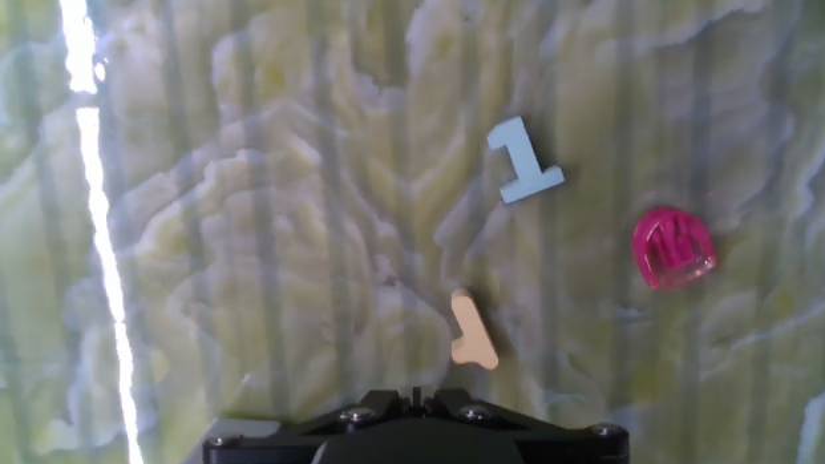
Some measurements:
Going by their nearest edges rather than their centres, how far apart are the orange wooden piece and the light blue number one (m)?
0.053 metres

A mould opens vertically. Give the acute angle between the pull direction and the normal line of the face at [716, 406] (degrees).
0°

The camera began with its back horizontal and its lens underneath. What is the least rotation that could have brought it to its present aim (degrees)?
13°

